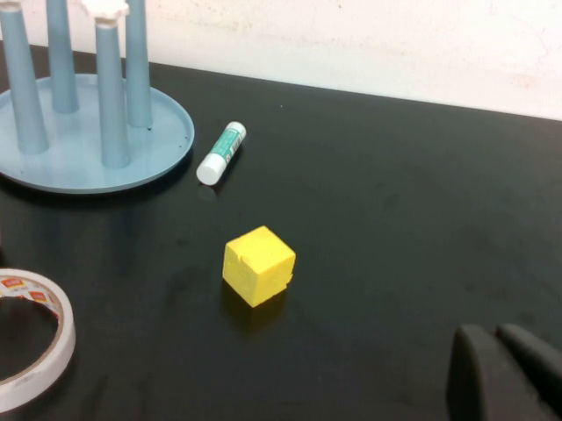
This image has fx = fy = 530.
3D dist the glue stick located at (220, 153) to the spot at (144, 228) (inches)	4.3
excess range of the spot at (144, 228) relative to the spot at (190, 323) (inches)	2.4
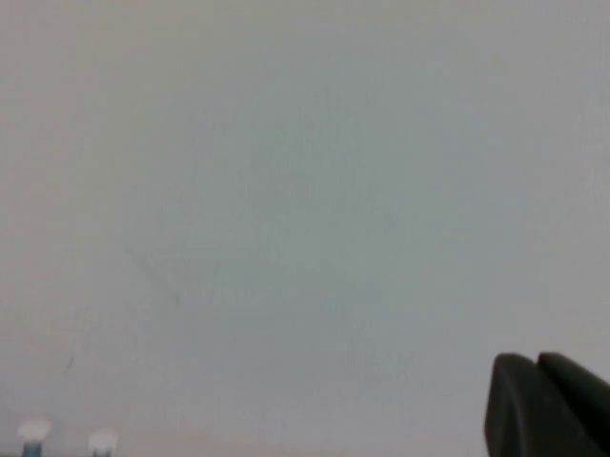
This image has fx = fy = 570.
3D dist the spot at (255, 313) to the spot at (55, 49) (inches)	10.6
